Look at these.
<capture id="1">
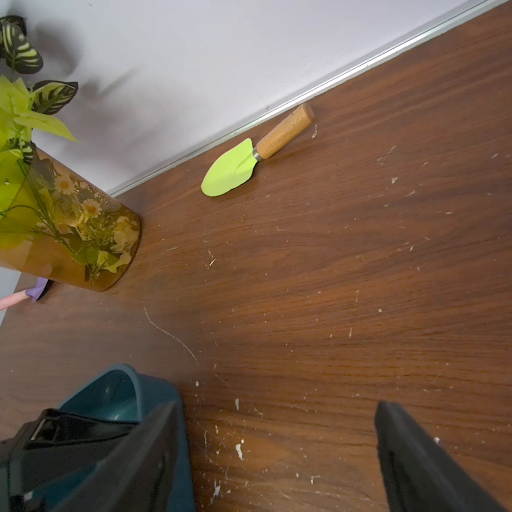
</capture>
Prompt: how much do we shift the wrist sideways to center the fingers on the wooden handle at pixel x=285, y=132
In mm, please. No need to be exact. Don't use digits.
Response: right twenty-seven millimetres

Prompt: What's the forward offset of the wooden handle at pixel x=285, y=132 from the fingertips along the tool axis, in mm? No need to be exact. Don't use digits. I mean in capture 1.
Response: three hundred fifteen millimetres

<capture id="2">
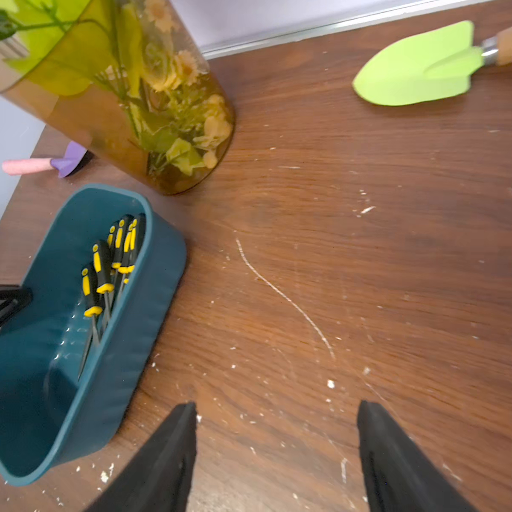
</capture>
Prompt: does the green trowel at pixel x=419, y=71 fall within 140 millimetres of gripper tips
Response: no

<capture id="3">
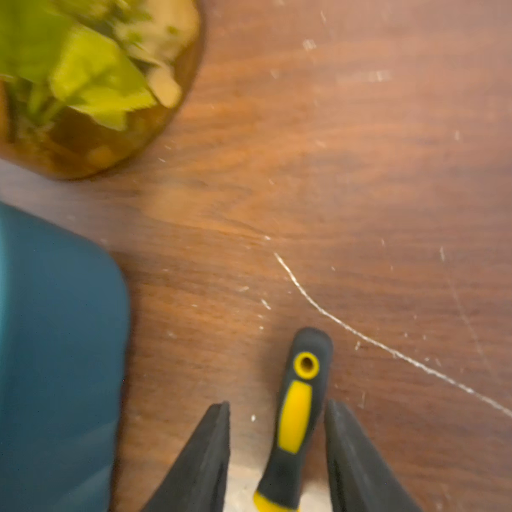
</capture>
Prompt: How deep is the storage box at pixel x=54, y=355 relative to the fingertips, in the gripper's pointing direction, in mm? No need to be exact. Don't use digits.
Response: six millimetres

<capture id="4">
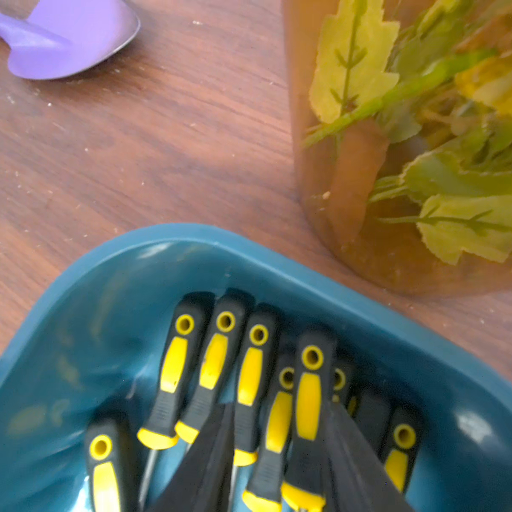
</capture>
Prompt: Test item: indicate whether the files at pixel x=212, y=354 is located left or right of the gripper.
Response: left

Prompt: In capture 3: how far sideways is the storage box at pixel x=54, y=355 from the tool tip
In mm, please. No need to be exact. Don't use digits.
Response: left sixty-seven millimetres

